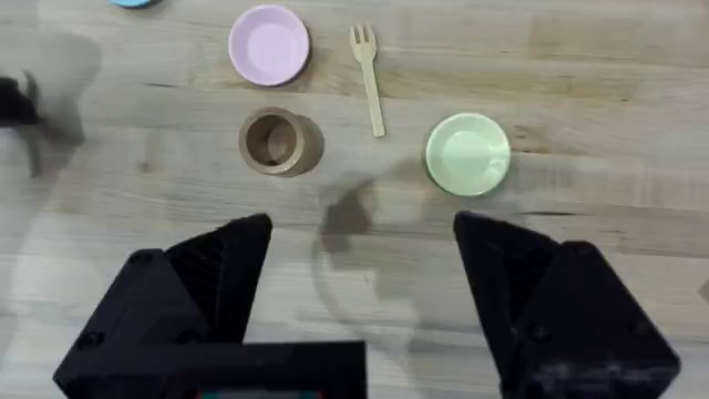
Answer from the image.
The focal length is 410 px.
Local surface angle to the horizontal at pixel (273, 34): 2 degrees
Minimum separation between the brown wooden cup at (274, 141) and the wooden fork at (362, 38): 49 millimeters
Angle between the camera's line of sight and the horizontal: 87 degrees
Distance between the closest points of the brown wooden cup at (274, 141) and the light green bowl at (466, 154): 98 millimeters
